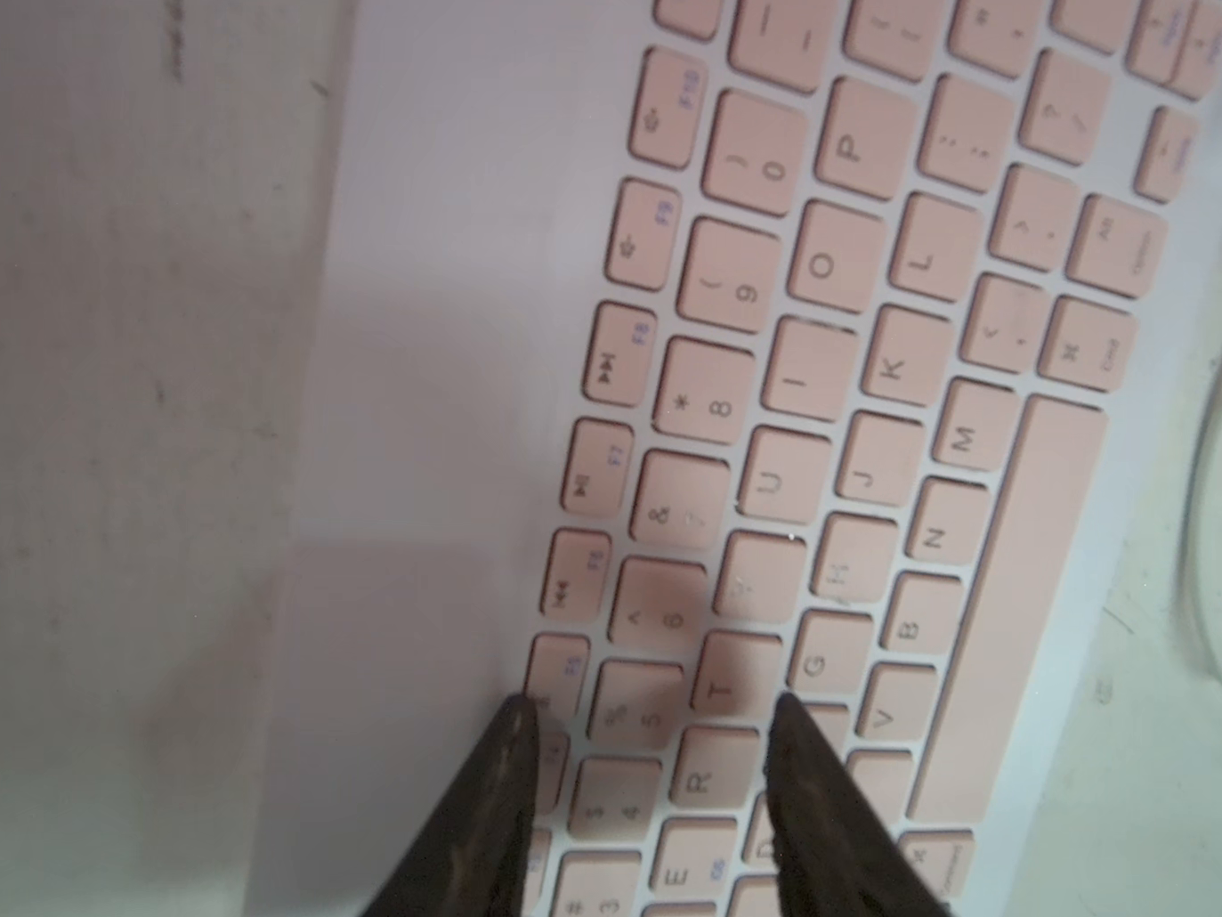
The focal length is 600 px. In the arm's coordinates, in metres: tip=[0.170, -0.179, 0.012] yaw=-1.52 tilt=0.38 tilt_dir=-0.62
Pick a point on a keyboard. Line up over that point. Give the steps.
Keyboard: pixel (852, 380)
Spot straight below the gripper: (646, 725)
Error right in the picture: about 0.033 m
Error up in the picture: about 0.051 m
Picture right, in the arm's axes = (cos(yaw), sin(yaw)) = (cos(-1.52), sin(-1.52)) = (0.051, -0.999)
Picture up, in the arm's axes = (-sin(yaw), cos(yaw)) = (0.999, 0.051)
Move = error right * picture right + error up * picture up = 0.033 * (0.051, -0.999) + 0.051 * (0.999, 0.051) = (0.053, -0.030) m
Target = tip + move = (0.170, -0.179) + (0.053, -0.030) = (0.223, -0.209) m
Length of the move = sqrt(0.053^2 + (-0.030)^2) = 0.061 m
Already lined up (within 0.02 m)? 0.061 >= 0.02, so no
